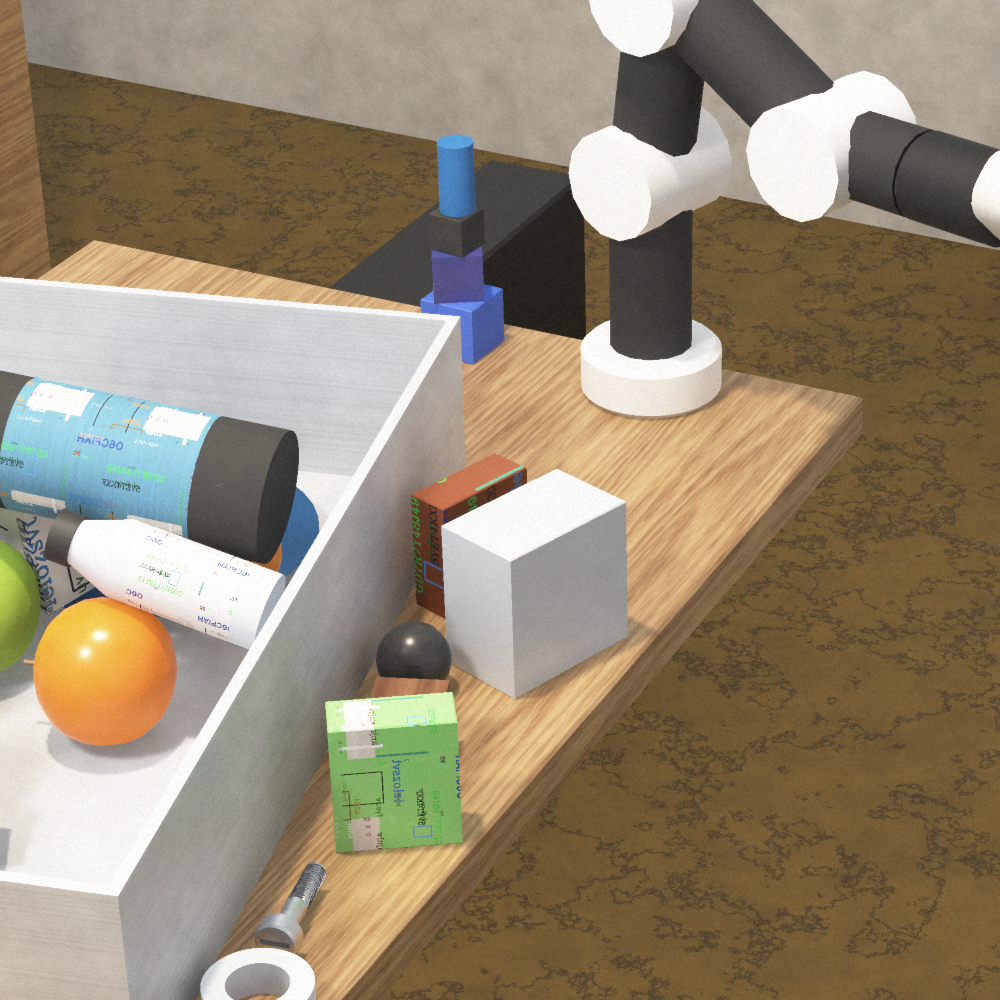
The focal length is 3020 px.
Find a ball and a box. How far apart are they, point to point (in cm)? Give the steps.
Ball: pixel (414, 652), depth ≈ 168.2 cm
Box: pixel (535, 582), depth ≈ 167.9 cm
Offset in the image plane ≈ 7.8 cm
Depth offset = 168.2 − 167.9 = 0.3 cm
Straight-line distance = √(offset in the image plane² + depth offset²) = √(7.8² + 0.3²) = 7.8 cm
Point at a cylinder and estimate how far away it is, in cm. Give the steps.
Position in the image: (456, 175)
Opposite edges: (455, 135), (457, 216)
Apparent size = √((457 − 455)² + (216 − 135)²) = 81 px
Real size ≈ 5.4 cm
Depth = focal length × real size ÷ apparent size = 3020 × 5.4 ÷ 81 = 201.3 cm
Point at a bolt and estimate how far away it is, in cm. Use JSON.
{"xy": [292, 913], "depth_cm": 151.0}
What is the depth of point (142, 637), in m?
1.634
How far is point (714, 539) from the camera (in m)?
1.851
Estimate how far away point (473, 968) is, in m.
2.917
